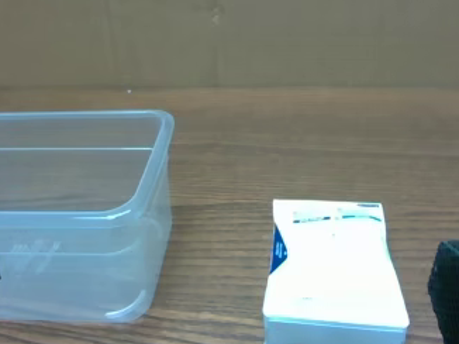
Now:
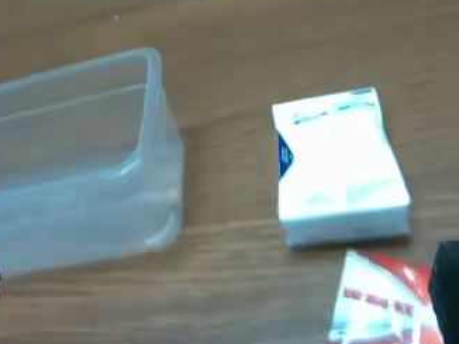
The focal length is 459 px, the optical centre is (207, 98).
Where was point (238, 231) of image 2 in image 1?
[211, 325]
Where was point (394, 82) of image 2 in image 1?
[396, 207]
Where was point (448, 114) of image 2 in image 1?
hidden
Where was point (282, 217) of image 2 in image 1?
[265, 313]
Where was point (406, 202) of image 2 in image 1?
[404, 324]
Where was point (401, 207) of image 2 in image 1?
[399, 330]
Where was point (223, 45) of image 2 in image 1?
[231, 137]
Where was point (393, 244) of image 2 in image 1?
out of view
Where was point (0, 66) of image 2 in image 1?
[5, 109]
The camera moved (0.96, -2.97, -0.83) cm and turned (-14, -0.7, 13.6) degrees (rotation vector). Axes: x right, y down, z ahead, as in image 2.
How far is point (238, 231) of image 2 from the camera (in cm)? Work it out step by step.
Match in image 1: (211, 325)
Lens distortion: small
Without the rotation = (211, 325) rotated by (14, 0.7, -13.6) degrees = (252, 192)
Shift in y = 192 - 231 = -39 px
Pixels from centre = 192 - 98 = 94 px
Depth = (focal length × move down - pixels from centre × move ahead) / shift = (459 × (-2.97) - 94 × (-0.83)) / (-39) = (-1363.23 - (-78.02)) / (-39) = -1285.21 / (-39) = 33.0 cm
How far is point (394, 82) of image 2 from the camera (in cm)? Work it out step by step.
Match in image 1: (396, 207)
Lens distortion: small
Without the rotation = (396, 207) rotated by (14, 0.7, -13.6) degrees = (407, 47)
Shift in y = 47 - 82 = -35 px
Pixels from centre = 47 - 98 = -51 px
Depth = (focal length × move down - pixels from centre × move ahead) / shift = (459 × (-2.97) - (-51) × (-0.83)) / (-35) = (-1363.23 - 42.33) / (-35) = -1405.56 / (-35) = 40.2 cm
